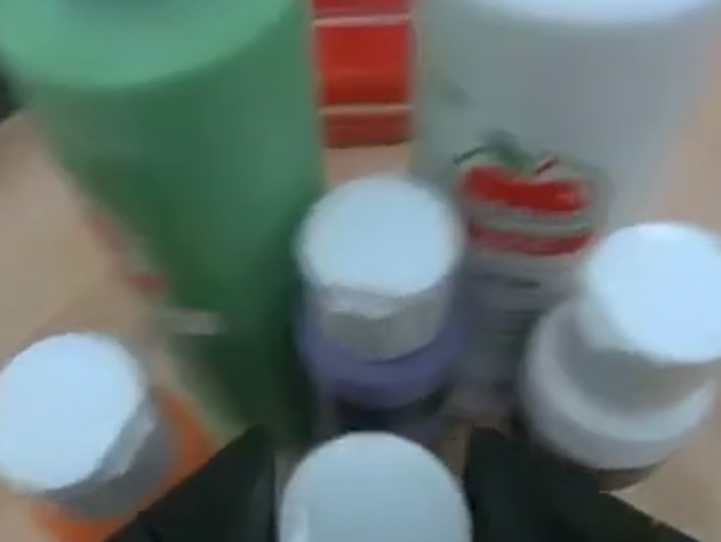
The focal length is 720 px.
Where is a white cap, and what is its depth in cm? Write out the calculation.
Pixel: (382, 234)
Edges: (380, 176), (380, 358)
Apparent span = 358 - 176 = 182 px
True span ≈ 3.3 cm
Depth = focal length × true span / apparent span = 720 × 3.3 / 182 = 13.1 cm
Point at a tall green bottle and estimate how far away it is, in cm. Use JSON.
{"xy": [145, 14], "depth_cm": 9.8}
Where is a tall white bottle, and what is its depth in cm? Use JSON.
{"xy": [573, 12], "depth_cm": 9.5}
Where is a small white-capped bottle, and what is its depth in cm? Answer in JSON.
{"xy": [633, 347], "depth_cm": 10.9}
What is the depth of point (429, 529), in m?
0.09
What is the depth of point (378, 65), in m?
0.26
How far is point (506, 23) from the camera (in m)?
0.10
